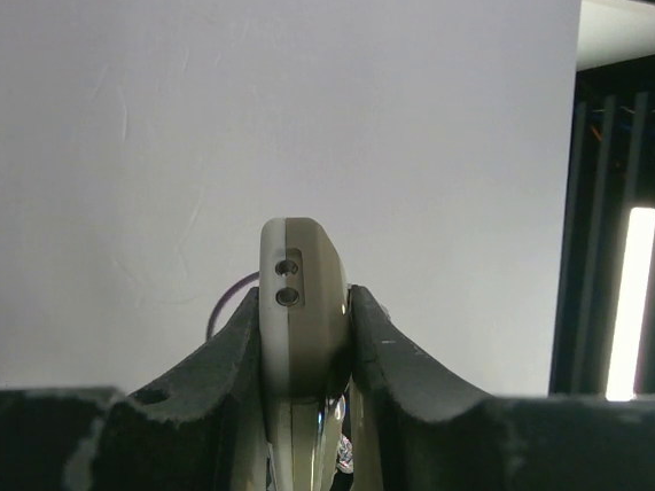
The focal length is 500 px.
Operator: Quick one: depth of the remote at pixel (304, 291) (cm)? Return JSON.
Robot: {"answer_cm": 11.2}
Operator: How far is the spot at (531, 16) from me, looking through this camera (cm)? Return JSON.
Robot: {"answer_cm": 80.7}
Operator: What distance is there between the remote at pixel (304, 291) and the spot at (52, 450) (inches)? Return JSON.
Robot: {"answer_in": 3.2}
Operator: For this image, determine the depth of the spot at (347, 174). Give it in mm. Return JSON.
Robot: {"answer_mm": 768}
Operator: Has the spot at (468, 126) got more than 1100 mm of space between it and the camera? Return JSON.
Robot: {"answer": false}
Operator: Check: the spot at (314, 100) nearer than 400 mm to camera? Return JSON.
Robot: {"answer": false}
